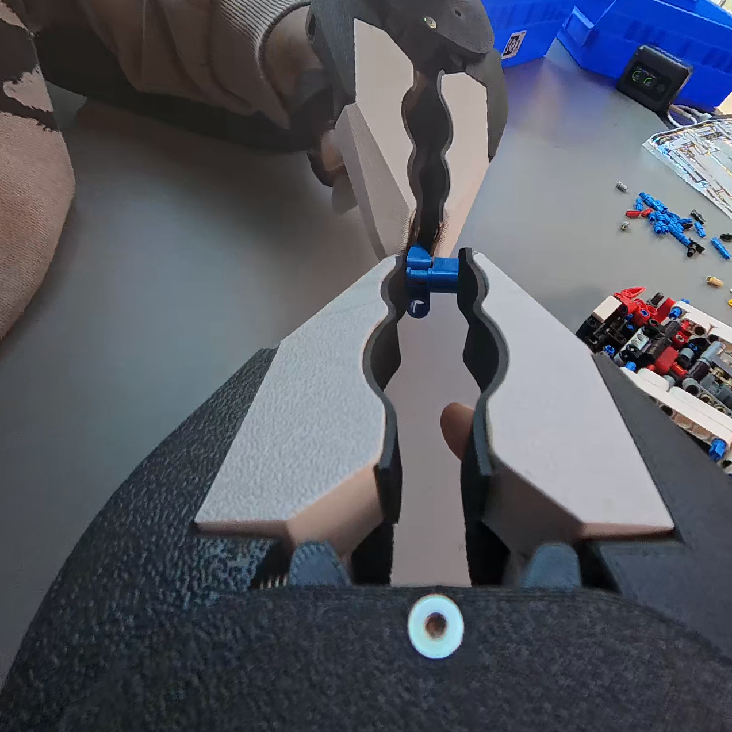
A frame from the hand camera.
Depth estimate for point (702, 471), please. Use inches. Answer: 2.6 inches
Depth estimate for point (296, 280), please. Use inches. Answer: 9.7 inches
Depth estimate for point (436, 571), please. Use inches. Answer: 7.1 inches
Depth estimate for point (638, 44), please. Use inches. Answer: 20.4 inches
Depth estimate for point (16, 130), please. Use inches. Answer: 8.5 inches
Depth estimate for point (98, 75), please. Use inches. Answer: 11.6 inches
